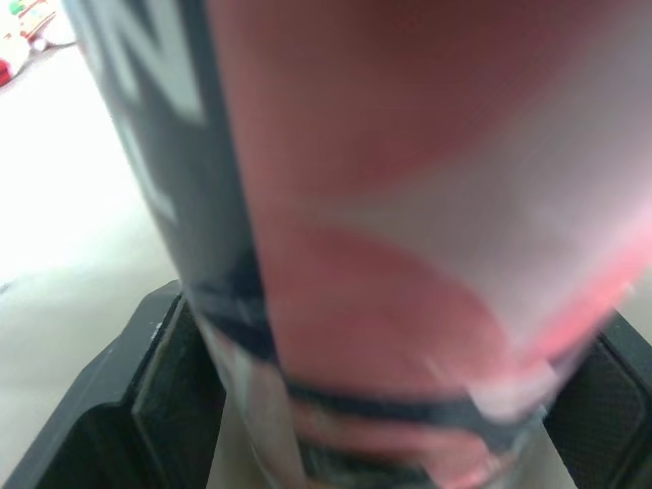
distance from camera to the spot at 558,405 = 7 cm
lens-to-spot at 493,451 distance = 6 cm
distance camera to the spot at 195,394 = 7 cm
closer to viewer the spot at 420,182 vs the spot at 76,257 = the spot at 420,182
